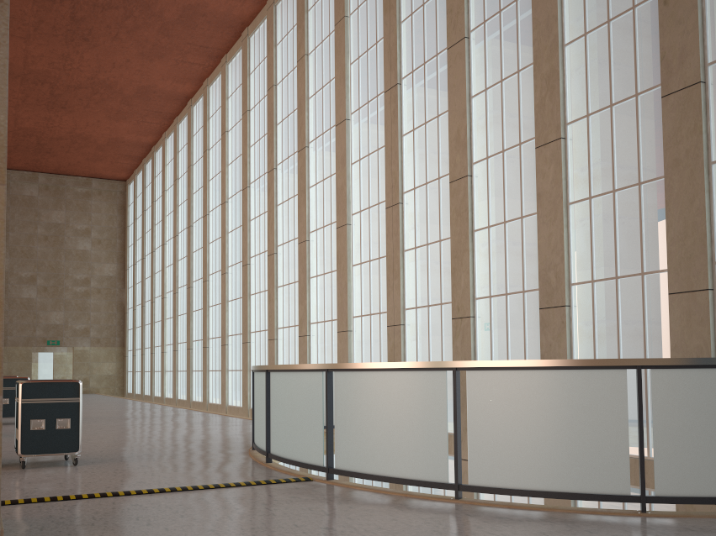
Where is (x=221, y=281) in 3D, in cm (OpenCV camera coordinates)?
(-673, 69, 3663)

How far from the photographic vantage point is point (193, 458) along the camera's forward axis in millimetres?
14003

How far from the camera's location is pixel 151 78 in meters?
40.4

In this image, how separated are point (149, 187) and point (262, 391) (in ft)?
141

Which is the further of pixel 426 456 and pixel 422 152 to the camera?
pixel 422 152

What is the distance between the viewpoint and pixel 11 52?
36931mm

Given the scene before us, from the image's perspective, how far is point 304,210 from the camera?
27.8 m

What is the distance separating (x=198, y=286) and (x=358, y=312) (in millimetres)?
19118

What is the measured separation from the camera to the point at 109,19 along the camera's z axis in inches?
1331

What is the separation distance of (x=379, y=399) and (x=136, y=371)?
48.7 meters

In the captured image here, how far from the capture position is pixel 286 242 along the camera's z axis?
29520 mm

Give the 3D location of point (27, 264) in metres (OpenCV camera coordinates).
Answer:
(-25.53, -0.29, 57.11)

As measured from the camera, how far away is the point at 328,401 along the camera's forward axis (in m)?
11.1

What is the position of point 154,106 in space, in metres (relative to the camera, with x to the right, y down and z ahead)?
(-12.02, -9.51, 44.53)

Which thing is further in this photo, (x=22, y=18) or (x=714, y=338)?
(x=22, y=18)

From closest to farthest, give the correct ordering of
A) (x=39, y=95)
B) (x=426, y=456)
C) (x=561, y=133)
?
(x=426, y=456), (x=561, y=133), (x=39, y=95)

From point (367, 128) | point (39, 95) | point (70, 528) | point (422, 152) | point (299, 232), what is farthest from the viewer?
point (39, 95)

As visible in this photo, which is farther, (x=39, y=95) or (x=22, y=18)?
(x=39, y=95)

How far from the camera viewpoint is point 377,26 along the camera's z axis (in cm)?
2368

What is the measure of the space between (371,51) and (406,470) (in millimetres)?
17055

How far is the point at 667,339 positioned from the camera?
13.2 meters

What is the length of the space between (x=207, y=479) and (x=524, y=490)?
5.00 metres

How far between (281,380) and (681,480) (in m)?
6.52
